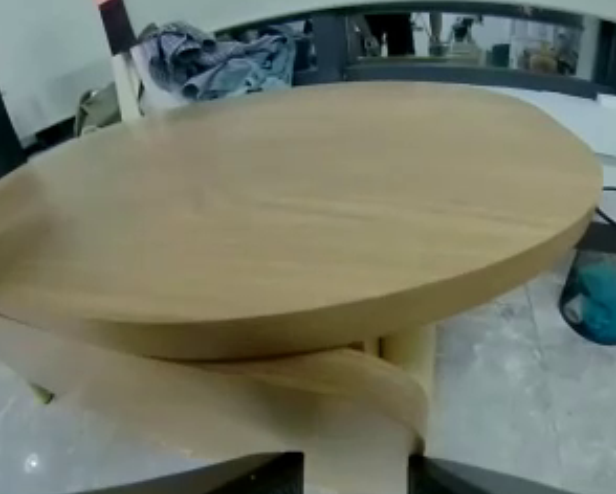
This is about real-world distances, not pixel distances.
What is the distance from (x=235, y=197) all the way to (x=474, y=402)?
513 mm

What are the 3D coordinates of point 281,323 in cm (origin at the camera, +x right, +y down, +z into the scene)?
(-0.7, 1.8, 7.4)

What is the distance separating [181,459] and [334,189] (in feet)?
1.81

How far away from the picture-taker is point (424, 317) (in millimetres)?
83

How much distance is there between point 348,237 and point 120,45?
58.63 inches

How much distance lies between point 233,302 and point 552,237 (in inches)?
3.65

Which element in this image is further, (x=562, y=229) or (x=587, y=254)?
(x=587, y=254)

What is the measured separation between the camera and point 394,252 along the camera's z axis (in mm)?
83

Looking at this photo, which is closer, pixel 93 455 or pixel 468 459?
pixel 468 459

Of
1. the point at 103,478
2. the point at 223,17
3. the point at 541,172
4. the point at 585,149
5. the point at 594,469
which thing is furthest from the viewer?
the point at 223,17

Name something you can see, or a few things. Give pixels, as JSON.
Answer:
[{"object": "pale drawer", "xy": [166, 369]}]

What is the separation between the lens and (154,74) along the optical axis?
0.78m

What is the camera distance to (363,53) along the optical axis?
1046mm

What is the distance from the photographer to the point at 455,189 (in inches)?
4.32

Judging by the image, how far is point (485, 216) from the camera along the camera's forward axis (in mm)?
91

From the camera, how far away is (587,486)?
0.27 m

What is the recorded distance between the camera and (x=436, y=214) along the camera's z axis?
0.10 meters

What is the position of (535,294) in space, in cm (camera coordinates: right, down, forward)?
(52.7, 9.6, 61.4)
